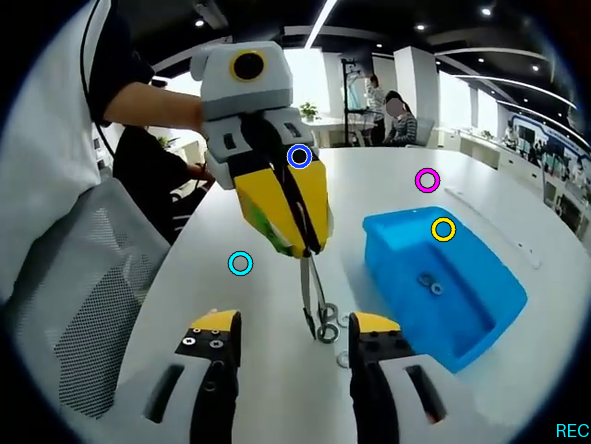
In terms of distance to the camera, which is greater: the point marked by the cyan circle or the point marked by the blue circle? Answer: The point marked by the cyan circle.
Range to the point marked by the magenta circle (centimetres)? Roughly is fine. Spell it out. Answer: Forty-one centimetres.
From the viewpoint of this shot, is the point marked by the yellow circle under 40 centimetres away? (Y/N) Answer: Y.
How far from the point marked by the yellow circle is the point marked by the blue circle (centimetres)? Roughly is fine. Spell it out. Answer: Twenty-one centimetres.
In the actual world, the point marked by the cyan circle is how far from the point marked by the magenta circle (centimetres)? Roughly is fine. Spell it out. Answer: Forty-seven centimetres.
